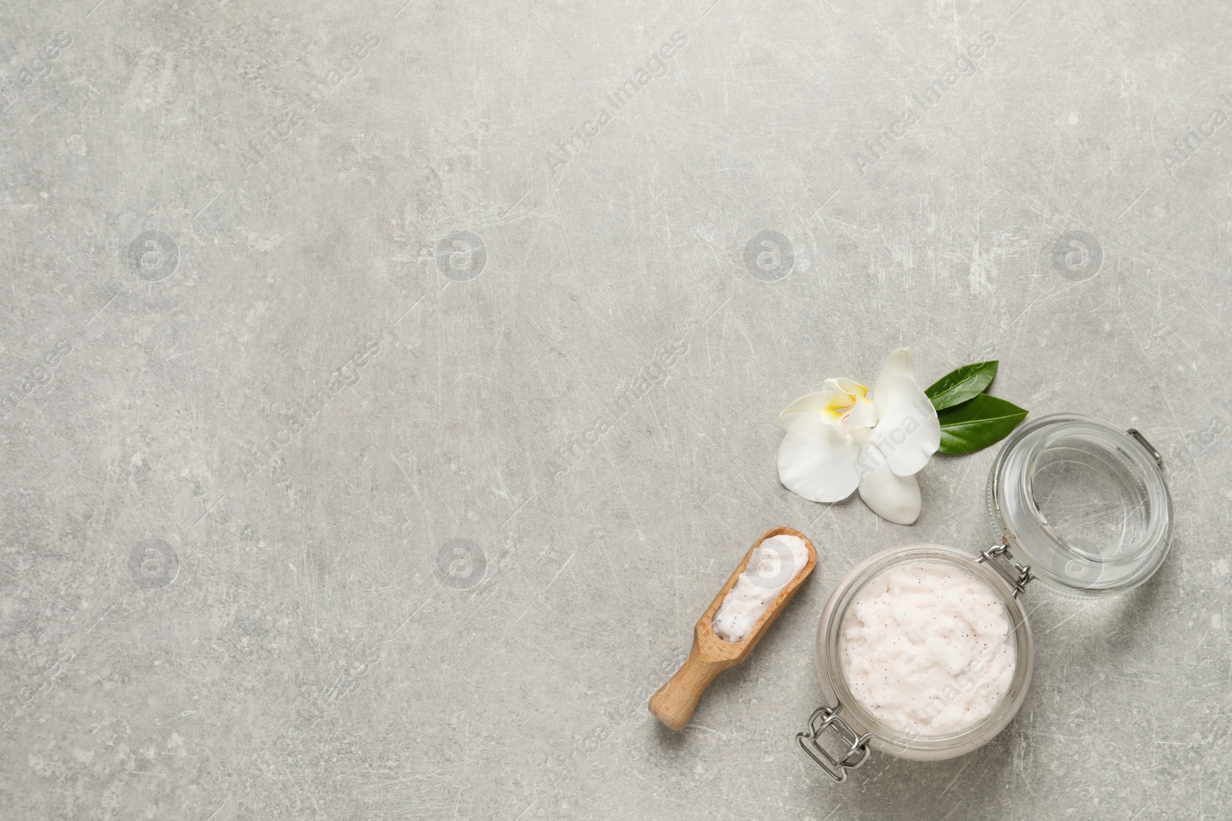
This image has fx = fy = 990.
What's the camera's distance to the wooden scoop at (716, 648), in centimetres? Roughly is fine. Approx. 45 cm
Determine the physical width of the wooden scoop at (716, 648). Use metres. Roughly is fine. Approx. 0.03 m
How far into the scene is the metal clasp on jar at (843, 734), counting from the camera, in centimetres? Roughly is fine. Approx. 44 cm
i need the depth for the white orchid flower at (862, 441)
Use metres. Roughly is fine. Approx. 0.46 m
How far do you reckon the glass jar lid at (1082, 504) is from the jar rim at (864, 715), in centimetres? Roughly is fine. Approx. 14 cm
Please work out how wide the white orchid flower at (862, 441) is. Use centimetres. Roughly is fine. Approx. 8 cm
